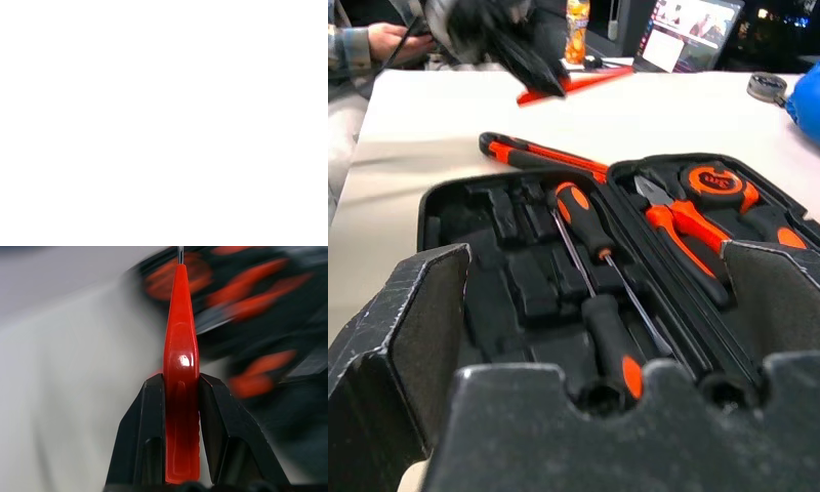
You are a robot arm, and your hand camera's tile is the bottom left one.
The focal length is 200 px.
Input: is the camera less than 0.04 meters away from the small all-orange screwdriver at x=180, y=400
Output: No
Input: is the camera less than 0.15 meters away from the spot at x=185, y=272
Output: Yes
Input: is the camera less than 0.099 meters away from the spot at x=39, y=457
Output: No
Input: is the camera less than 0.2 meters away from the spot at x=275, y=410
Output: Yes
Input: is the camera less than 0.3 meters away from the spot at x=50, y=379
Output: Yes
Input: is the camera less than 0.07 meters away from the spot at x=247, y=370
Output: No
